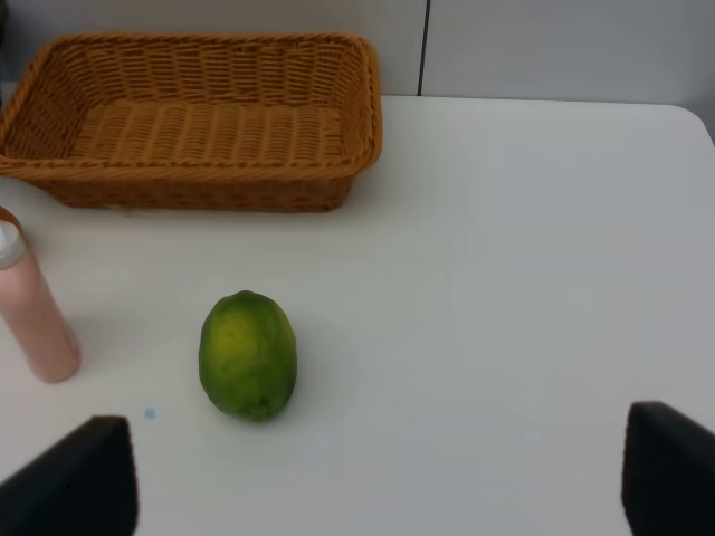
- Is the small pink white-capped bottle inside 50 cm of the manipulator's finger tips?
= Yes
